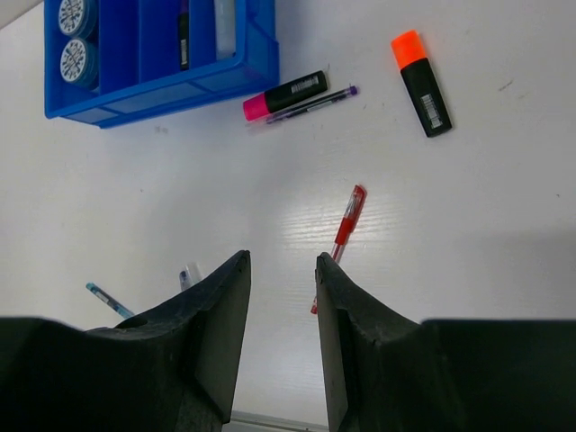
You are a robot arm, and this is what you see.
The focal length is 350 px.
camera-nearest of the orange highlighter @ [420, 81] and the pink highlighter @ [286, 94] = the orange highlighter
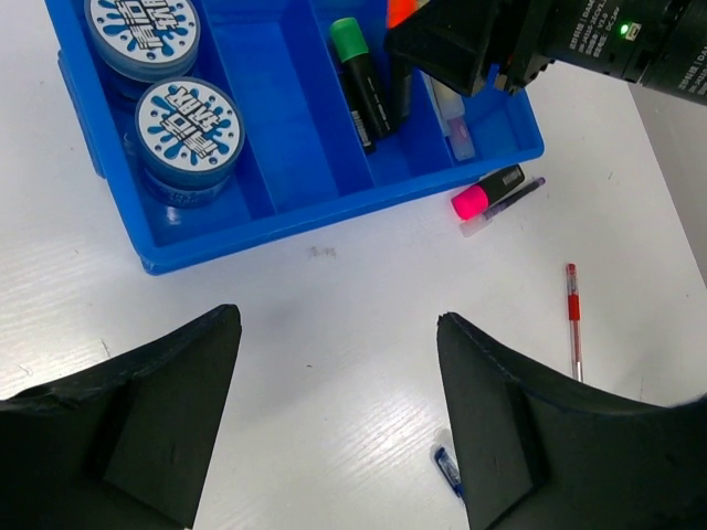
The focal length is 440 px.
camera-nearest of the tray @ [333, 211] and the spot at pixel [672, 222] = the tray @ [333, 211]
